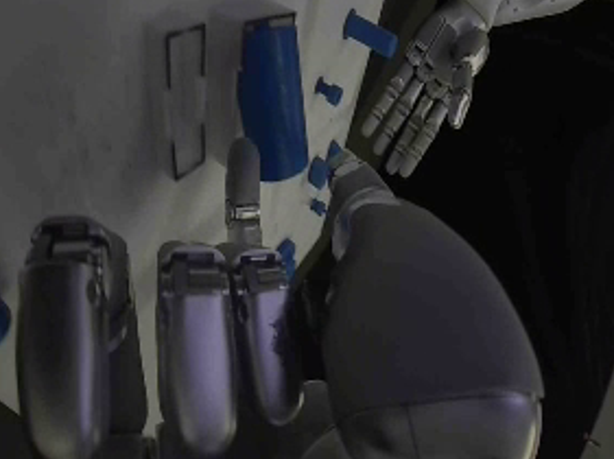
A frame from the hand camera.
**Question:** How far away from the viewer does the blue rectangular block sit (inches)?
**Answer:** approx. 4.9 inches

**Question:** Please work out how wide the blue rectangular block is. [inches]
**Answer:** approx. 1.1 inches

